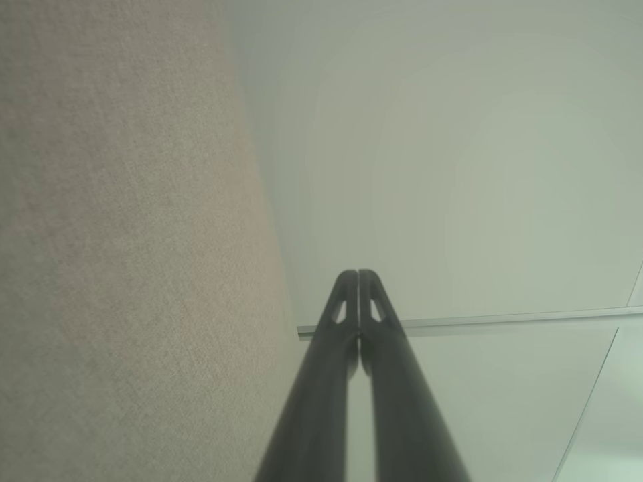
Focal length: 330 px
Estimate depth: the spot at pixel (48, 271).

15.2cm

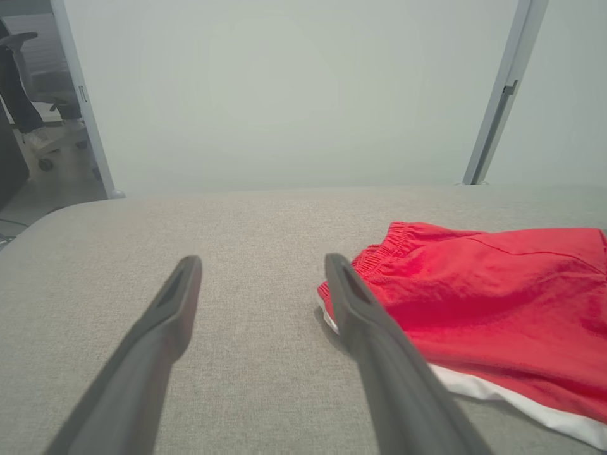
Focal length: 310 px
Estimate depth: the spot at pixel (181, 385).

21.8cm

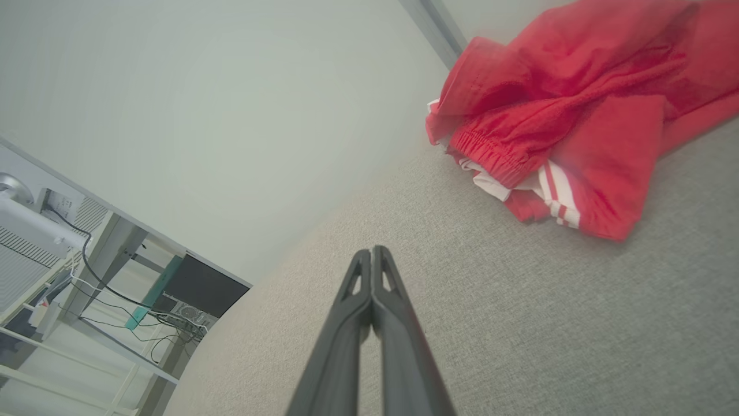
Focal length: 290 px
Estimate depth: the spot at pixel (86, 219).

95.9cm

